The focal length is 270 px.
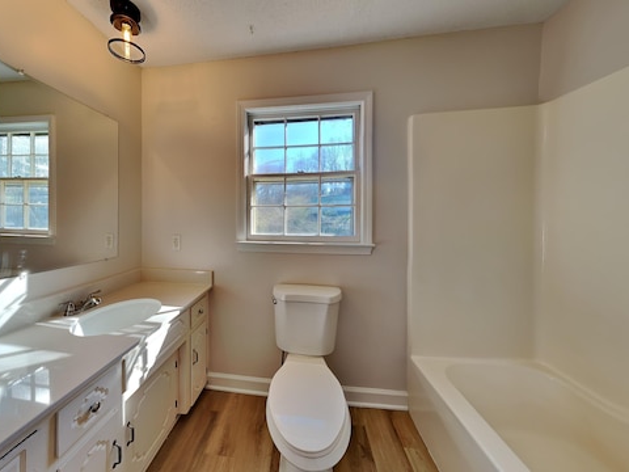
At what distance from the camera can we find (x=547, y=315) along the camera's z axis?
173 centimetres

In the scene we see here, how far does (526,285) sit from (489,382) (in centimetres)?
60

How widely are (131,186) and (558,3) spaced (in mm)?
2716

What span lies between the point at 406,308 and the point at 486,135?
1139 millimetres

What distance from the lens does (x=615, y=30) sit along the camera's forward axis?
1452 millimetres

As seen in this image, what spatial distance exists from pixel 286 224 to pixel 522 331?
1.55 meters

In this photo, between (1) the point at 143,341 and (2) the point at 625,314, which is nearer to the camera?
(1) the point at 143,341

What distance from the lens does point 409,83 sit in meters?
1.82

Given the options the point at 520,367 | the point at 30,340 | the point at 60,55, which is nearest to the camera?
the point at 30,340

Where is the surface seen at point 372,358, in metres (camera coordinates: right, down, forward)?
(0.35, 0.81, 1.87)

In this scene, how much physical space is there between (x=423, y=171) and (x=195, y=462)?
2052 millimetres

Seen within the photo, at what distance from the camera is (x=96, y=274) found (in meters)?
1.42

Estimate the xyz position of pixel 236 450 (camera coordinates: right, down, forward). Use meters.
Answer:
(-0.44, 1.15, 1.40)

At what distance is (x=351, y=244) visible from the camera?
180cm

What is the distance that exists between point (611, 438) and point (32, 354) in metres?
2.37

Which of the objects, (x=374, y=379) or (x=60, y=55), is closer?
(x=60, y=55)

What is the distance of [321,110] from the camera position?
1.89m

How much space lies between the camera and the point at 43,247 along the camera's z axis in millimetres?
1099

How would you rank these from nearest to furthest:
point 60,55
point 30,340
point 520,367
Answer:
point 30,340 → point 60,55 → point 520,367

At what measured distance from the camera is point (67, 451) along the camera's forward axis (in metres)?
0.68

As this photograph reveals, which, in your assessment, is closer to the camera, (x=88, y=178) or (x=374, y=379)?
(x=88, y=178)

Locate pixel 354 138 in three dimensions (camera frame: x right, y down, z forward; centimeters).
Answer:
(24, -66, 189)

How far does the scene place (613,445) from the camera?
54.2 inches
